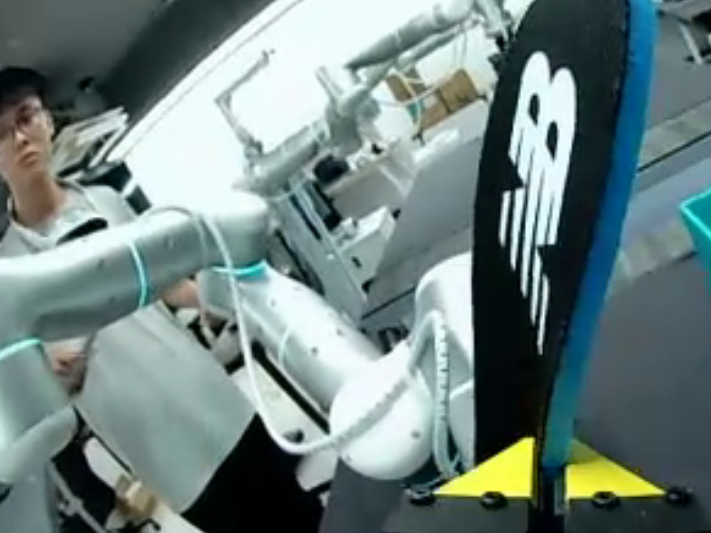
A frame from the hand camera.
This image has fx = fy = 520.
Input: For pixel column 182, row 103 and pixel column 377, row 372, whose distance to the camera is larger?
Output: Pixel column 182, row 103.
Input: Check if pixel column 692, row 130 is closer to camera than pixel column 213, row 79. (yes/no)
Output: Yes.
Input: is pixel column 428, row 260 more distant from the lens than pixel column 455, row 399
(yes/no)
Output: Yes.
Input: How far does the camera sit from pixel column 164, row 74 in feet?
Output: 16.5ft.
